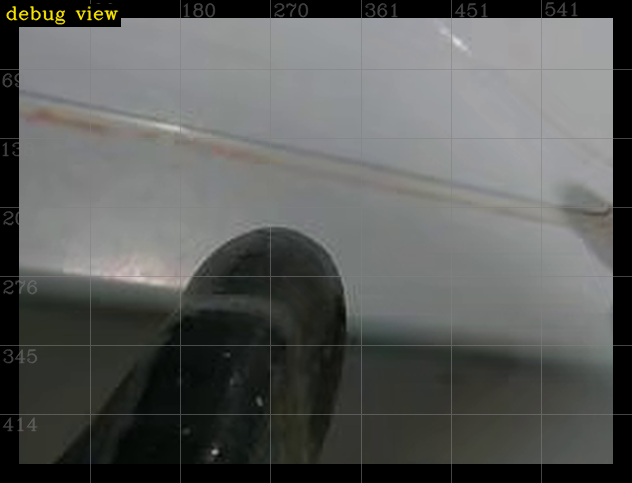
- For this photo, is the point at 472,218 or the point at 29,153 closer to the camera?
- The point at 29,153
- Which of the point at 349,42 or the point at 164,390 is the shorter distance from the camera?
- The point at 164,390
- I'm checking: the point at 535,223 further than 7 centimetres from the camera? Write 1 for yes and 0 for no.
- 1
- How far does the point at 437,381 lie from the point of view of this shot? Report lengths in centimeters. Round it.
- 14 centimetres
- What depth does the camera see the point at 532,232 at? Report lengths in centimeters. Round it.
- 15 centimetres
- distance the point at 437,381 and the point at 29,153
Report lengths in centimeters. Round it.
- 6 centimetres
